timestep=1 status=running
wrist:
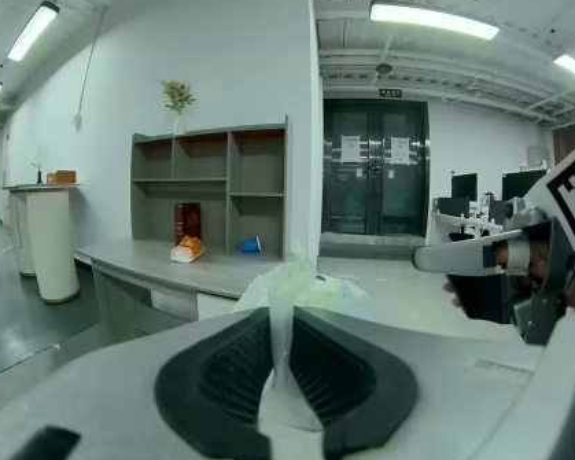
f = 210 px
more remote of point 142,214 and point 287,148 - Point 142,214
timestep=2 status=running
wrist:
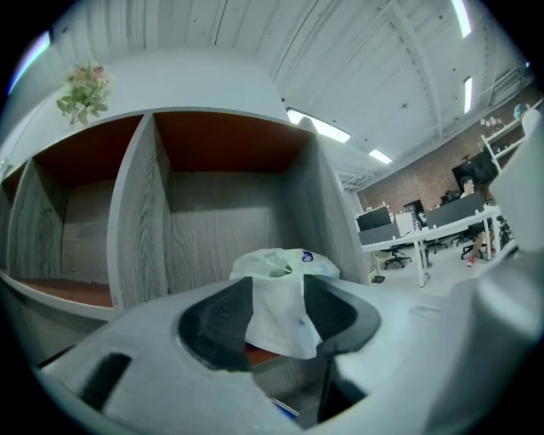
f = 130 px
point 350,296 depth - 64 mm
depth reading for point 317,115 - 1625 mm
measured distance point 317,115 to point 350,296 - 2331 mm
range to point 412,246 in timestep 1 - 3346 mm
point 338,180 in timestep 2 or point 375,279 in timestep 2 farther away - Point 375,279 in timestep 2
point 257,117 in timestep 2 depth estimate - 150 mm
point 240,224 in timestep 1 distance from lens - 992 mm
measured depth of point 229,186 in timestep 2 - 240 mm
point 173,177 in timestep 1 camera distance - 887 mm
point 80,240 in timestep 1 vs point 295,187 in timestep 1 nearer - Point 295,187 in timestep 1
